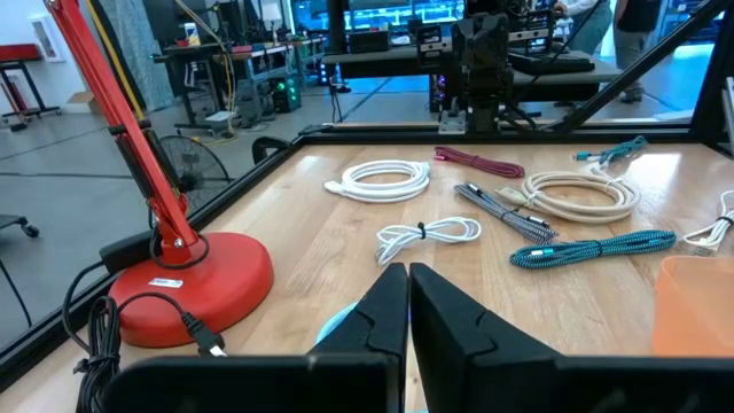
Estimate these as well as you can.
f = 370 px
Say the depth of point x=92, y=181.
[1] 49.1 ft
[2] 10.2 ft
[3] 22.4 ft
2
For this image, determine the depth of point x=189, y=153.
[1] 2.4 ft
[2] 8.6 ft
[3] 4.5 ft
2
depth of point x=256, y=90
[1] 13.5 ft
[2] 23.5 ft
1
Which is closer to the camera if you compare point x=606, y=96 and point x=103, y=170?
[1] point x=103, y=170
[2] point x=606, y=96
2
What's the range from the camera to point x=268, y=38?
[1] 6.6 ft
[2] 3.2 ft
[3] 13.7 ft
3
